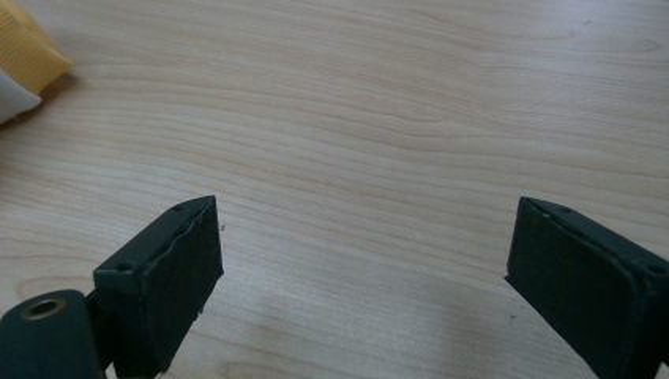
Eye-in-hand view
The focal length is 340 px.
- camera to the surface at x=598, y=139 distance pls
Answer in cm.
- Approx. 15.3 centimetres
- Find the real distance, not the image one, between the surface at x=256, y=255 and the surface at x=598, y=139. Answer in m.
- Approx. 0.157 metres
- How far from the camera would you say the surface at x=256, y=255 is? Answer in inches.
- Approx. 5.1 inches
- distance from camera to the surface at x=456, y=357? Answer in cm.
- Approx. 10.7 centimetres
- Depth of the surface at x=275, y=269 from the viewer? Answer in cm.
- Approx. 12.7 centimetres
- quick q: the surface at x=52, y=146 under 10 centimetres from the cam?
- Nope
